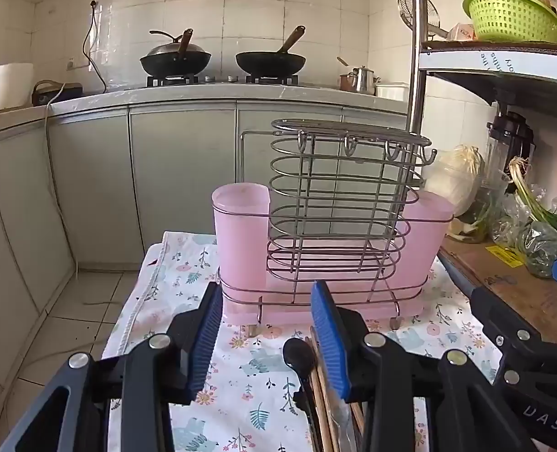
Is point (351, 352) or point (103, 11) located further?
point (103, 11)

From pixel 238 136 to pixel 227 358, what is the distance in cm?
81.6

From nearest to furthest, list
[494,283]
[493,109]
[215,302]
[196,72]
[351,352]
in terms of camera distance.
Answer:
[351,352] < [215,302] < [494,283] < [493,109] < [196,72]

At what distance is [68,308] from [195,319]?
45.54 inches

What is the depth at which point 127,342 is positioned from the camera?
27.2 centimetres

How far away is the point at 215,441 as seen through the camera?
19.5cm

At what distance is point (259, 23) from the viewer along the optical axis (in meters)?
1.221

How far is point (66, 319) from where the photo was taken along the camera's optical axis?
81.0cm

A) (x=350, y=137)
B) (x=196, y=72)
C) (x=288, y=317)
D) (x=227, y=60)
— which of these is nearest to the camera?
(x=350, y=137)

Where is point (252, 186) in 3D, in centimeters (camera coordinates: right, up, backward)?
(-2.8, 4.2, -29.6)

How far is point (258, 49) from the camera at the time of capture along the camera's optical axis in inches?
50.73

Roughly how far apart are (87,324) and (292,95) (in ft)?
3.691

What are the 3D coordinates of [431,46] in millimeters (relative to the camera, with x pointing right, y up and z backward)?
(329, 375, -437)

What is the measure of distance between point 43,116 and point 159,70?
51.8cm

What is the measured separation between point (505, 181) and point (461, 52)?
0.943 ft

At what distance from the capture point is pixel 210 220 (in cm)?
107.3

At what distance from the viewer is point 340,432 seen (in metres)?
0.208

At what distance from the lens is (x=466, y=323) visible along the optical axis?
0.327 metres

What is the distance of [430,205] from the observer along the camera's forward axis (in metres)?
0.282

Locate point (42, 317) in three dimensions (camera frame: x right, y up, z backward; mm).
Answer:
(-893, -357, -743)

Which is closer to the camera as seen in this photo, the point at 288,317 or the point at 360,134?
the point at 360,134

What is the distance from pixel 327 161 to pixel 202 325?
102.1 centimetres

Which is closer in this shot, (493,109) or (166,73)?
(493,109)
